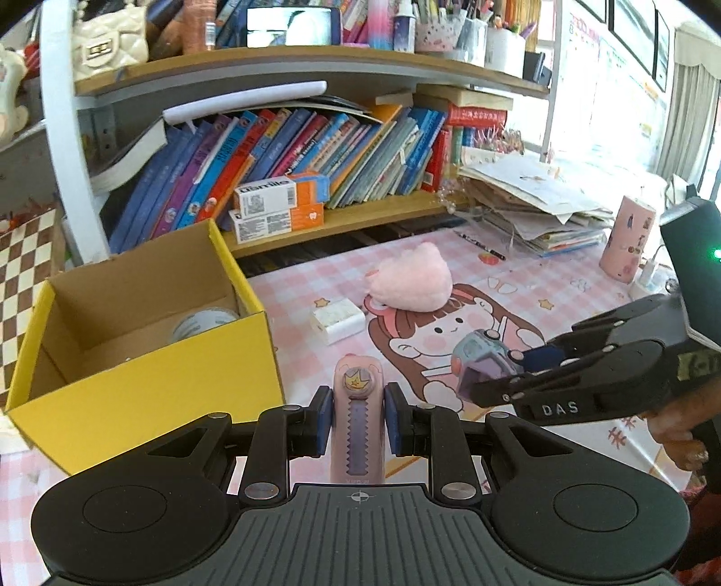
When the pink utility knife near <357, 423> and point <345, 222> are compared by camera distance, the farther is point <345, 222>.
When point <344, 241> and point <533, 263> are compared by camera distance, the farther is point <344, 241>.
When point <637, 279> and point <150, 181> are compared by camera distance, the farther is point <637, 279>.
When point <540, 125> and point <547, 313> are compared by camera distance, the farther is point <540, 125>.
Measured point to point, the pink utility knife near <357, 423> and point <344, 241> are 60.0 centimetres apart.
